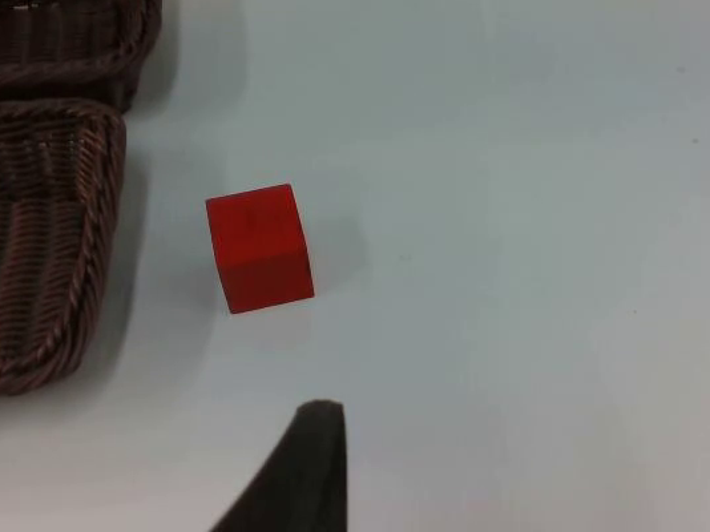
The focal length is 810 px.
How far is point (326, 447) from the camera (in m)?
0.100
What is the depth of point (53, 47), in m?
0.593
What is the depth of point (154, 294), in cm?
47.3
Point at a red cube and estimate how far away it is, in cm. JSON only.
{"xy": [258, 248], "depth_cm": 43.2}
